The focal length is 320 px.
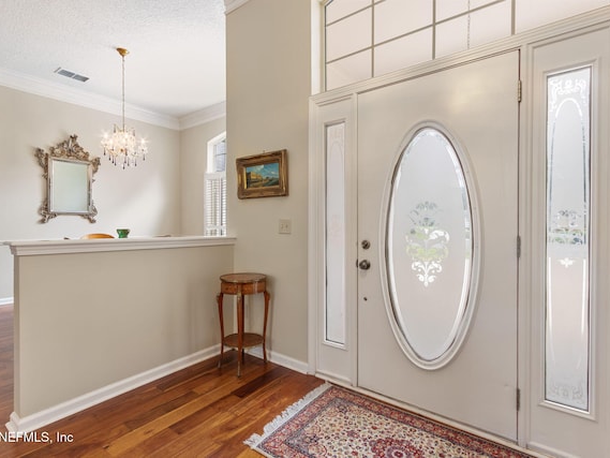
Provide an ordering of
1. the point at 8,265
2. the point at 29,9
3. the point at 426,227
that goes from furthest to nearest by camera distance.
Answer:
1. the point at 8,265
2. the point at 29,9
3. the point at 426,227

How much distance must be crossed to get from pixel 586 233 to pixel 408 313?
989mm

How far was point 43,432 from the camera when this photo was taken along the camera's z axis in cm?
178

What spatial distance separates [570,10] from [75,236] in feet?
20.6

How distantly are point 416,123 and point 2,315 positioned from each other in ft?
16.9

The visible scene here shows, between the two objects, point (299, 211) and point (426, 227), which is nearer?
point (426, 227)

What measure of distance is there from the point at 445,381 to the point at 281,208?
167 centimetres

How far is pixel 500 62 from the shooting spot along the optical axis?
1.72m

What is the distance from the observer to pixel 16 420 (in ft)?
5.81

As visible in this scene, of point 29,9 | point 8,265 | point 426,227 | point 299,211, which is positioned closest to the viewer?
point 426,227

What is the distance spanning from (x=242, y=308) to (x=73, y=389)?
1169 mm

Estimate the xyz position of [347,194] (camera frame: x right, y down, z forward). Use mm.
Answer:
(305, -245, 2295)

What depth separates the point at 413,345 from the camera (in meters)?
2.03

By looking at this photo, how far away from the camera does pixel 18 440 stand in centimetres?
171

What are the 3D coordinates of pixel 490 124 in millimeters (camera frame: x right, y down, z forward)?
(1005, -564, 1757)

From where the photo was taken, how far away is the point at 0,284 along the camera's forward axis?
14.5 ft

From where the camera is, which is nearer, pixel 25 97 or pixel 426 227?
pixel 426 227

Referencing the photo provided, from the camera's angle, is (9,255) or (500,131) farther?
(9,255)

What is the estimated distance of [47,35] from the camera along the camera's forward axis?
3580 millimetres

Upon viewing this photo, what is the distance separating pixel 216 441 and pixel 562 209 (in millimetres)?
2154

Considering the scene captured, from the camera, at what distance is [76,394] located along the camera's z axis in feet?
6.57

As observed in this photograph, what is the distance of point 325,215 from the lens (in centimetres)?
243

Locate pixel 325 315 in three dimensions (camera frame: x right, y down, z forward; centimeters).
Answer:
(15, 66, 245)
